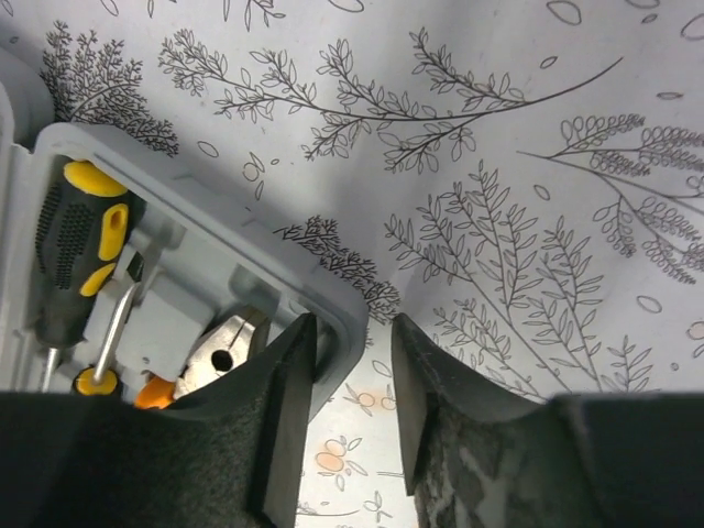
Where would the case @ <213, 259> land, bottom or top, once the image is given a quarter-turn clockwise?
Answer:
Top
Suppose the black-and-yellow screwdriver @ <86, 219> is slid to the left in the camera's view while the gripper stays still. Relative to the gripper, is the black-and-yellow screwdriver @ <86, 219> moving away from it or toward it?
Answer:
Away from it
To centre the case @ <213, 259>, which direction would be counterproductive to pan, left or right?
Answer:
Right
